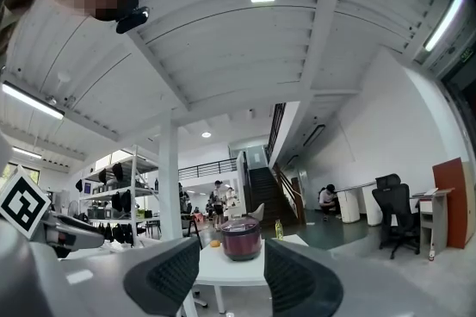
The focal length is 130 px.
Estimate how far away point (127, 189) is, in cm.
136.8
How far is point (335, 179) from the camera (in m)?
3.103
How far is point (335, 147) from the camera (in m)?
2.869
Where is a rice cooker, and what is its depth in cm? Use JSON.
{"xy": [241, 239], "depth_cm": 65.7}
